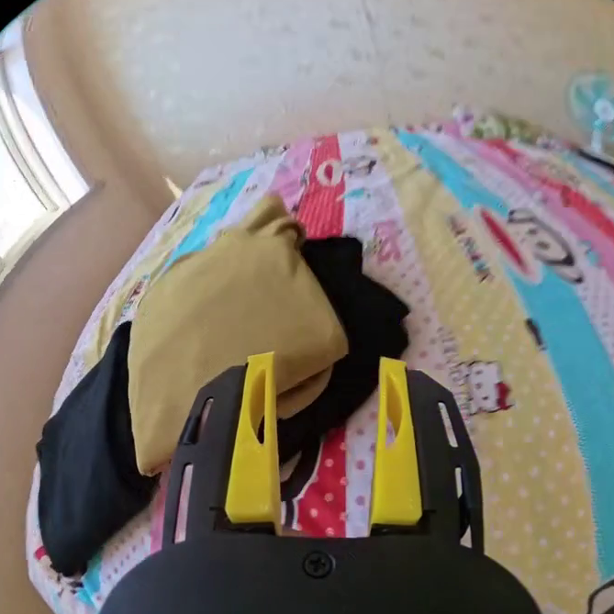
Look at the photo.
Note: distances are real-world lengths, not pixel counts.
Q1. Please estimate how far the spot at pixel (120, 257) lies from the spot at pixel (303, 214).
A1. 1.180 m.

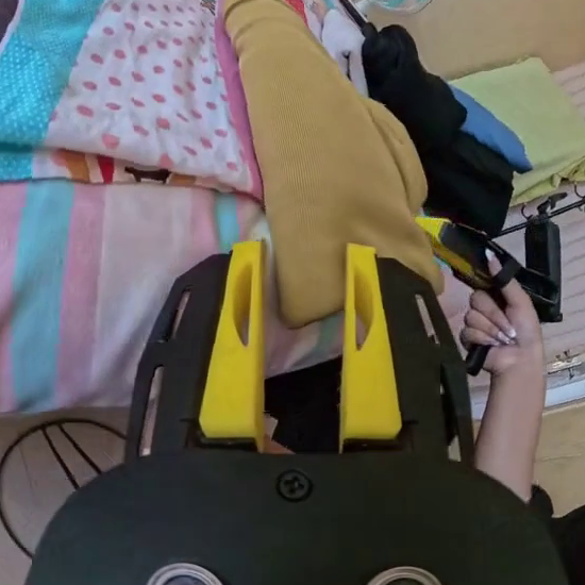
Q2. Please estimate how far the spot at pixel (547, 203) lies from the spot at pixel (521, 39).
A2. 1.229 m.

